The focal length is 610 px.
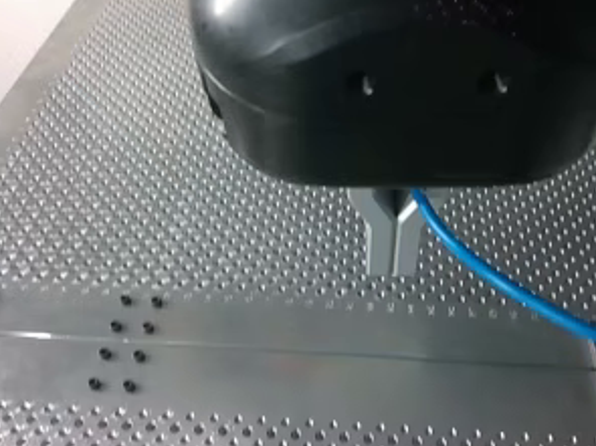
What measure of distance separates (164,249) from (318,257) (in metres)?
0.161

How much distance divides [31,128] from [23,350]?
1.121ft

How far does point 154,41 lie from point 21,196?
35.2 centimetres

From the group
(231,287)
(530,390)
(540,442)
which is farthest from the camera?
(231,287)

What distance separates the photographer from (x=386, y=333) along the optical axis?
0.572m

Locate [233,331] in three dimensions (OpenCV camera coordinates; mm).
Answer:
(-61, 103, 581)

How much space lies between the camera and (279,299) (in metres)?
0.606

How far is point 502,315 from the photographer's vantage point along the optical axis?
0.582m

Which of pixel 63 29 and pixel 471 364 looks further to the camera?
pixel 63 29

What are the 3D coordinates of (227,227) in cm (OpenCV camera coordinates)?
(-7.7, 0.5, 67.8)

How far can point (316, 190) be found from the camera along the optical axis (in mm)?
715

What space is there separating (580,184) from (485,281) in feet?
0.667

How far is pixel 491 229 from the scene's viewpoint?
66.3 cm

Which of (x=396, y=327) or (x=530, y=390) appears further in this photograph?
(x=396, y=327)

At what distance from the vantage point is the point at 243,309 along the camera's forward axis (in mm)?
598

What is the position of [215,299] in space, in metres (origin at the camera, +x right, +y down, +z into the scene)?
(-0.081, 0.076, 0.608)

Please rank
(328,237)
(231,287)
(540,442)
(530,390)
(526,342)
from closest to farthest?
(540,442)
(530,390)
(526,342)
(231,287)
(328,237)

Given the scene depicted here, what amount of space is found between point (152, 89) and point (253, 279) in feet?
1.219

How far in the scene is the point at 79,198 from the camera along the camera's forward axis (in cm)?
71.5

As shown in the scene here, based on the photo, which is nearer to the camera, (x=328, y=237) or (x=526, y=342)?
(x=526, y=342)

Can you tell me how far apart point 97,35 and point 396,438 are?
2.498ft

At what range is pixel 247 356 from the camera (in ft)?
1.841

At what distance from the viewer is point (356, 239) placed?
2.166ft
